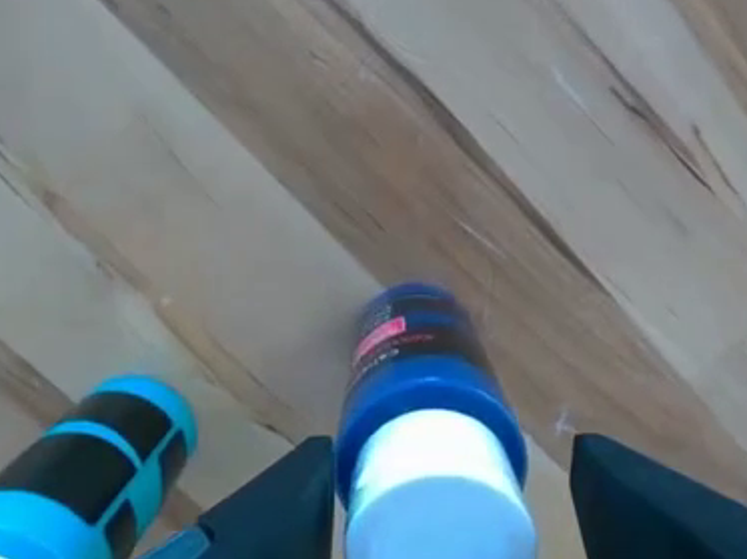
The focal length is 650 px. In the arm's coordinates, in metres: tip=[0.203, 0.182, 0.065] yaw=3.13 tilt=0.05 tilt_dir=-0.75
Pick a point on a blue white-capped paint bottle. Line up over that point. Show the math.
Blue white-capped paint bottle: at (433, 457)
Going straight down, the gripper lands at: (465, 457)
Gap right in the picture ≈ -0.005 m
Gap up in the picture ≈ 0.010 m
Picture right, in the arm's axes = (cos(yaw), sin(yaw)) = (cos(3.13), sin(3.13)) = (-1.000, 0.012)
Picture up, in the arm's axes = (-sin(yaw), cos(yaw)) = (-0.012, -1.000)
Move = gap right × picture right + gap up × picture up = -0.005 × (-1.000, 0.012) + 0.010 × (-0.012, -1.000) = (0.005, -0.010) m
Target = tip + move = (0.203, 0.182) + (0.005, -0.010) = (0.208, 0.172) m
Length of the move = √(0.005² + (-0.010)²) = 0.011 m
Already lined up (within 0.02 m)? 0.011 < 0.02, so yes
